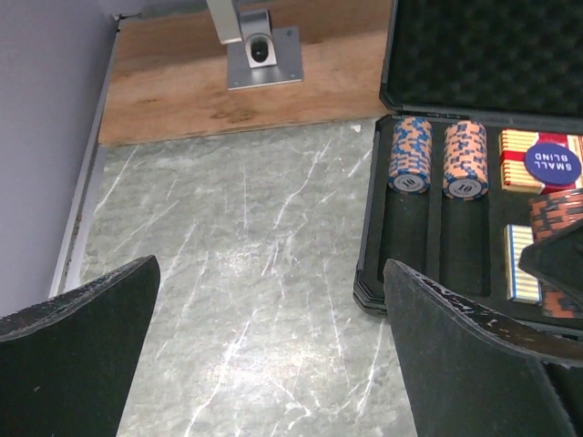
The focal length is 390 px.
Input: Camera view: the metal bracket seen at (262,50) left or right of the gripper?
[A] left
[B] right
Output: [A] left
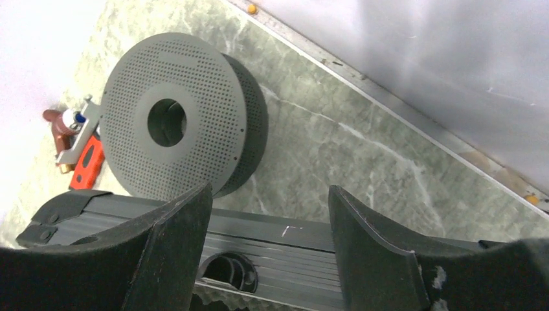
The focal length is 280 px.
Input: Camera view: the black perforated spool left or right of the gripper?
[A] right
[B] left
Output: [B] left
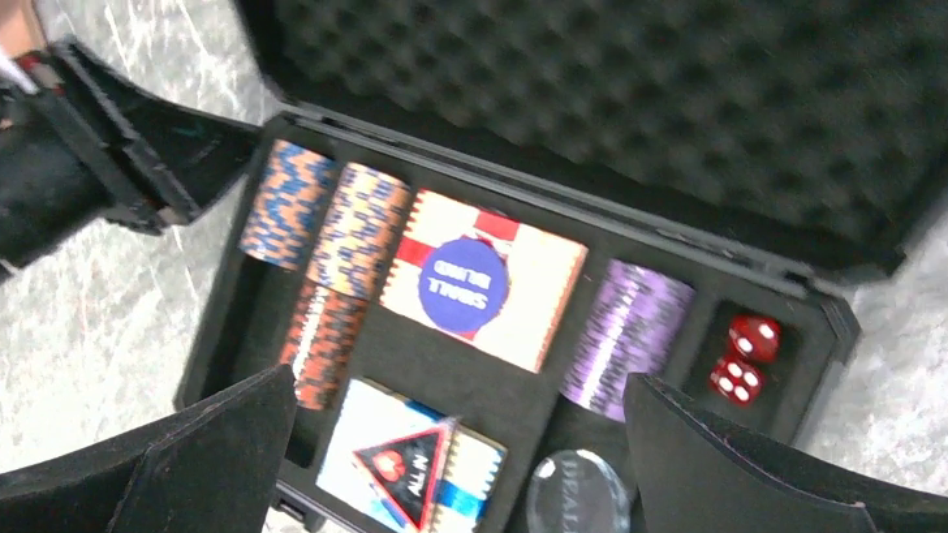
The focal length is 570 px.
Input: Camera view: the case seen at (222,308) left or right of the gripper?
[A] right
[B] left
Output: [B] left
